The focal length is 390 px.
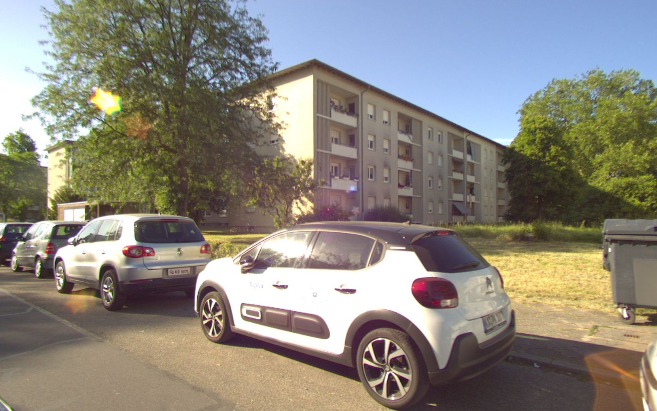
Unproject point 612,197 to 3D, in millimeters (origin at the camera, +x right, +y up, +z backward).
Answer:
(20858, 567, -29799)

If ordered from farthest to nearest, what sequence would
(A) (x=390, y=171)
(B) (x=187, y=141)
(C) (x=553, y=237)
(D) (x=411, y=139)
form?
(D) (x=411, y=139)
(A) (x=390, y=171)
(B) (x=187, y=141)
(C) (x=553, y=237)

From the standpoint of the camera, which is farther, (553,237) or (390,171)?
(390,171)

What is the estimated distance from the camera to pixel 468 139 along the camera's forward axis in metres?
55.0

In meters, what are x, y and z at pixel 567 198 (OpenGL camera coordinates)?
(23.17, 0.59, -39.29)

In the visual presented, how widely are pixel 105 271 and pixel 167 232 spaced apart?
178cm

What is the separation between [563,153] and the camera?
39988mm

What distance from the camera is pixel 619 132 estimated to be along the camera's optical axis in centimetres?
5322

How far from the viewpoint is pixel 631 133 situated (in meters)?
53.0

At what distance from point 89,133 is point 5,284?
16404 mm

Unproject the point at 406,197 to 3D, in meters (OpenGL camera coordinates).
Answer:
(8.30, 0.79, -42.48)

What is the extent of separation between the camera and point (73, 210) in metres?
36.9

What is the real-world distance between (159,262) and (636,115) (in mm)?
64722

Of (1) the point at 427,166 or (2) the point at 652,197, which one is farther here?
(1) the point at 427,166

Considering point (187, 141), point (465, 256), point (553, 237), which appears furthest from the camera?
point (187, 141)

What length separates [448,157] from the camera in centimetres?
5015

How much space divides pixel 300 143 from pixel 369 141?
826cm

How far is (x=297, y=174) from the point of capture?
27.9 metres

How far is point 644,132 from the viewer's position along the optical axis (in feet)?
181

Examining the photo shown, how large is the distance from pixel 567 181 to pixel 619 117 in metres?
20.8

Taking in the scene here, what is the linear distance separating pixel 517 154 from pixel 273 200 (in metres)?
28.4

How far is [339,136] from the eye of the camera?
1391 inches
